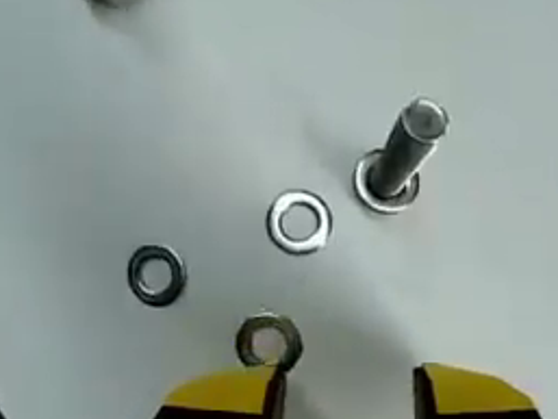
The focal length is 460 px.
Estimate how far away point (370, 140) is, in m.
0.14
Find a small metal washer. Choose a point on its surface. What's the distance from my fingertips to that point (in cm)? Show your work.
Where the fingertips would meet: at (368, 356), depth ≈ 12.8 cm
Small metal washer: at (296, 198), depth ≈ 13.8 cm
Forward = object depth − fingertip depth = 13.8 − 12.8 = 1.0 cm
Right of the fingertips ≈ -2.2 cm
Down from the fingertips ≈ -4.6 cm
Distance = √(forward² + right² + down²) = √(1.0² + (-2.2)² + (-4.6)²) = 5.2 cm
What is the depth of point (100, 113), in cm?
14.3
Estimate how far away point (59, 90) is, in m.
0.14
